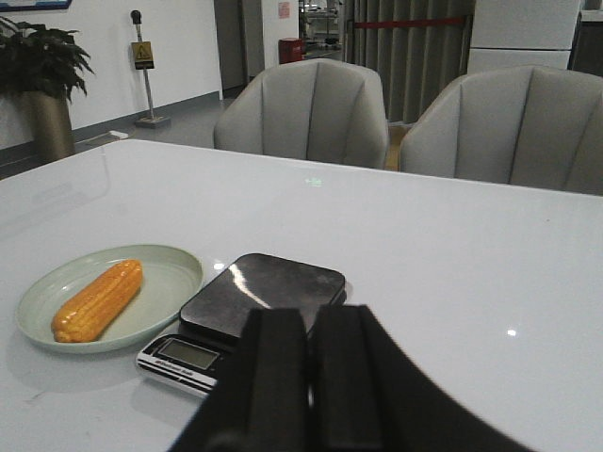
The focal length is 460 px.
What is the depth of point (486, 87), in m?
1.088
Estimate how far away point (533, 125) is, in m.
1.057
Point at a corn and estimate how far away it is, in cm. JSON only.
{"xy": [85, 315], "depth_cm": 46.0}
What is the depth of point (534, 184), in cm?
106.8
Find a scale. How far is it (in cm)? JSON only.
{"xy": [185, 358], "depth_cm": 42.4}
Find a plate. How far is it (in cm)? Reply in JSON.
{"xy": [172, 273], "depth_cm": 58.5}
